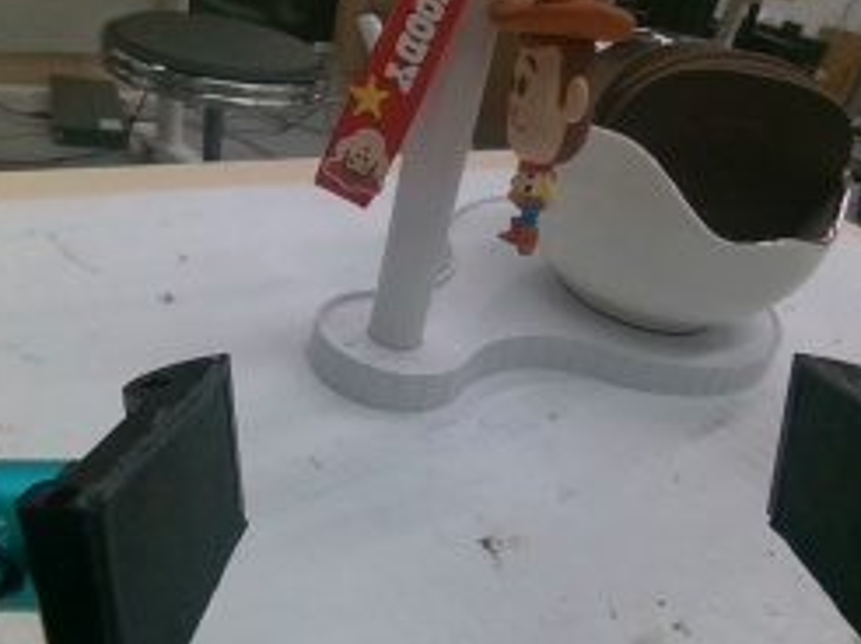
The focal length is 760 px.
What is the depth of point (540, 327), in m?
0.30
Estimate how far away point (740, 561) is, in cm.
23.6
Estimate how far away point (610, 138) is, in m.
0.27
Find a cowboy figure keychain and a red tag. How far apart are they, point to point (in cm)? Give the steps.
Cowboy figure keychain: at (558, 19), depth ~ 18.9 cm
Red tag: at (386, 92), depth ~ 19.3 cm
Difference in the image plane ~ 4.6 cm
Depth difference = 19.3 - 18.9 = 0.4 cm
Straight-line distance = sqrt(difference in the image plane**2 + depth difference**2) = sqrt(4.6**2 + 0.4**2) = 4.6 cm
